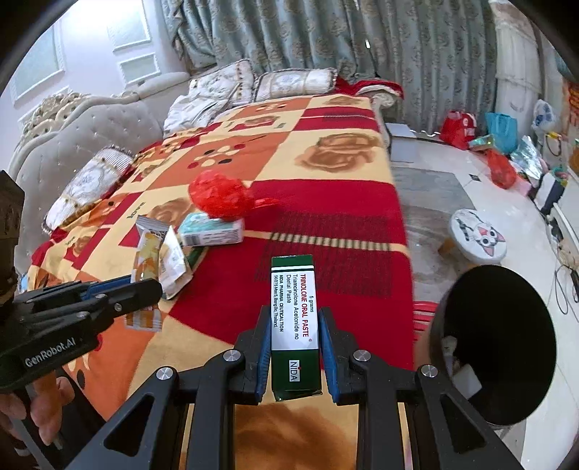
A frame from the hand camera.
[request] What depth would a depth sensor at the camera report for the spot at (453,126) (inches)?
[reply] approximately 50.6 in
[request] depth of the spot at (268,434)
Report lengths in inches.
[reply] approximately 5.1 in
[request] How much distance separates the camera from the spot at (378,146) (inches)?
[reply] approximately 15.6 in
[request] Estimate the distance between the camera and the spot at (116,265). Report lengths in inches.
[reply] approximately 11.7 in
[request] What's the as-the-crow-flies distance from the spot at (453,126) to the spot at (378,146) (inches)?
[reply] approximately 68.6 in
[request] Depth to the spot at (298,92), please. Report lengths in inches.
[reply] approximately 49.6 in
[request] What depth would a depth sensor at the camera report for the spot at (298,137) (inches)?
[reply] approximately 18.9 in
